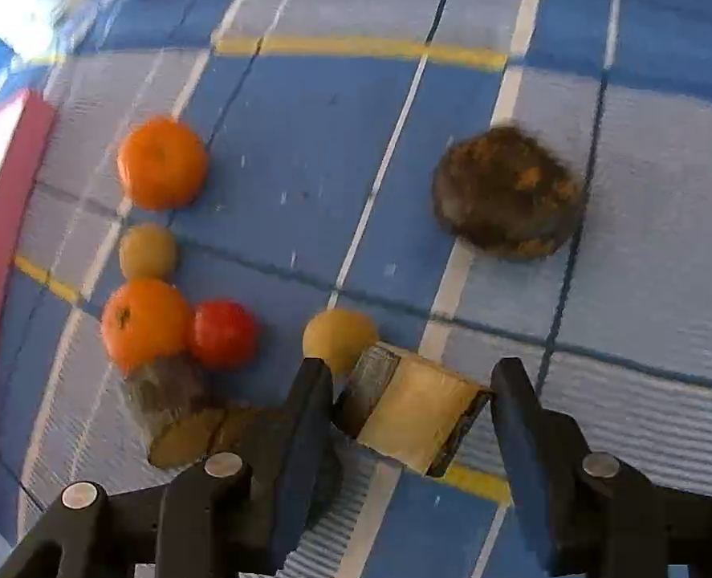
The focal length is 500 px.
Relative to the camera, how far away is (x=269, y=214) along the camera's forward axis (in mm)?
197

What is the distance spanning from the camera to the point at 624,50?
0.159 meters

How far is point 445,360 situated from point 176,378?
0.090m

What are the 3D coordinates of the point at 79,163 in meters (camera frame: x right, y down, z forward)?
(-0.171, -0.071, 0.261)

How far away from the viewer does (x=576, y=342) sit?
14.1 cm

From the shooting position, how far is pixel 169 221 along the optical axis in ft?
0.714

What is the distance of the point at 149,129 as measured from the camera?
19.4 cm

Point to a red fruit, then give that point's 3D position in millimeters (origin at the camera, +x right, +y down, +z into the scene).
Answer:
(222, 333), at (-46, 16, 166)

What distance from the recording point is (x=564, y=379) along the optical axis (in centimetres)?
13.9

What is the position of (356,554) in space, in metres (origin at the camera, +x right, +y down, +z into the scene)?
(-0.002, 0.086, 0.144)

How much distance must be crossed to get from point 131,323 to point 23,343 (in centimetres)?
12.9

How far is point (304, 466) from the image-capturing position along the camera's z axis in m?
0.091

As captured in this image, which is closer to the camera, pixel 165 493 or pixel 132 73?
pixel 165 493

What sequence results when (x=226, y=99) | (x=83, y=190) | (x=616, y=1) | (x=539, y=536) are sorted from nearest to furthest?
1. (x=539, y=536)
2. (x=616, y=1)
3. (x=226, y=99)
4. (x=83, y=190)

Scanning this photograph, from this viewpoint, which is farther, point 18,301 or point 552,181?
point 18,301

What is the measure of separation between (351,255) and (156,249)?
0.271 feet

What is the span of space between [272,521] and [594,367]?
10.8 cm

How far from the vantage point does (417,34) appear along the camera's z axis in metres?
0.198
